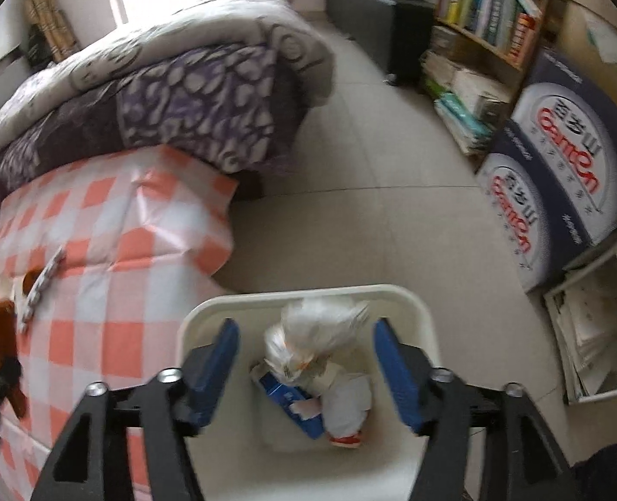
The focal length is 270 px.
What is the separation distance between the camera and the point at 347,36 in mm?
1215

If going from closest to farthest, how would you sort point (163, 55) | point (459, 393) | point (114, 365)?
point (459, 393) < point (114, 365) < point (163, 55)

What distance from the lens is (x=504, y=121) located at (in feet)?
1.543

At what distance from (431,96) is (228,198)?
2.895 ft

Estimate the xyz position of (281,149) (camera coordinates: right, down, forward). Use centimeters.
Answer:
(-4.5, -17.1, 43.0)

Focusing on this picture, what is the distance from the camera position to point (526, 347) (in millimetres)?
426

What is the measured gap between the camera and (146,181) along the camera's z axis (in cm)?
31.7

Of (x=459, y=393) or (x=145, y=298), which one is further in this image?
(x=145, y=298)

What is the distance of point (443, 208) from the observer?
604mm

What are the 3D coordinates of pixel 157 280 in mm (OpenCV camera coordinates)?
(-151, 29, 235)

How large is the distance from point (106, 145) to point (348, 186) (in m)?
0.546

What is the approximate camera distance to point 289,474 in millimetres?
271

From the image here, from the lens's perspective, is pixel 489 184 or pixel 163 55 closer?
pixel 163 55

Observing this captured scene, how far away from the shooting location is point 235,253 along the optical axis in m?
0.552

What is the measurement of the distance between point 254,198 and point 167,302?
1.412ft

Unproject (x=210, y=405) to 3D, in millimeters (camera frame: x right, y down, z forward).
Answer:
(-32, 51, 73)

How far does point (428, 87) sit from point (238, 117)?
860 millimetres

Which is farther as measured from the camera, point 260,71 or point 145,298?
point 260,71

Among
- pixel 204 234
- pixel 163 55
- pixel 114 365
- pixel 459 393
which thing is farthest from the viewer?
pixel 163 55

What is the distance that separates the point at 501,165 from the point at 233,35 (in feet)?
2.177

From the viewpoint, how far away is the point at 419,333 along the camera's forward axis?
21.6cm

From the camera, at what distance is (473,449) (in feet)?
1.088

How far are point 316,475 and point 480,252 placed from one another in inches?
22.67
